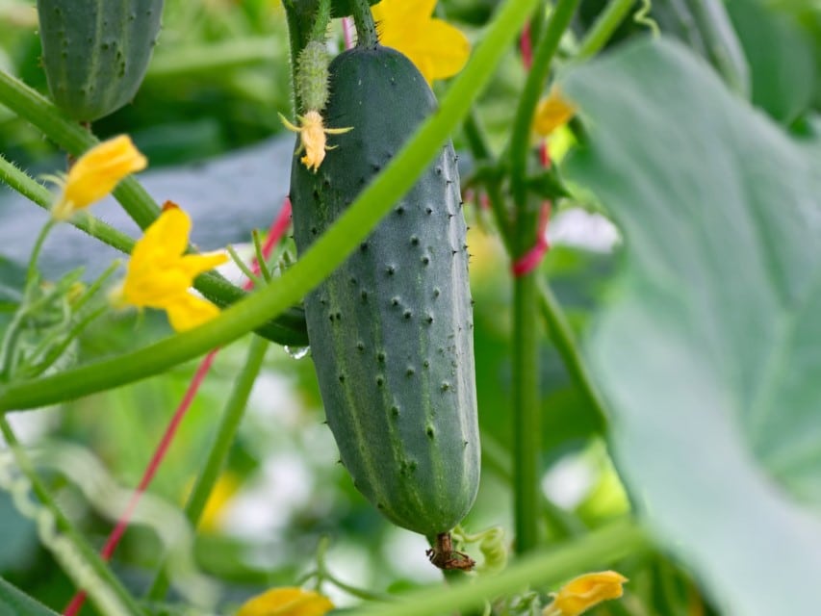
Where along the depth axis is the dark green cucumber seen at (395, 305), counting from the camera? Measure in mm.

474 mm

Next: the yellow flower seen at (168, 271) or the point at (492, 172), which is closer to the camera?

the yellow flower seen at (168, 271)

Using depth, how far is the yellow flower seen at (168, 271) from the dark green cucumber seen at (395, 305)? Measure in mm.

57 mm

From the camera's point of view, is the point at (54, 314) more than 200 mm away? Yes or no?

yes

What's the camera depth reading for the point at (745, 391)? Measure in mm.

401 mm

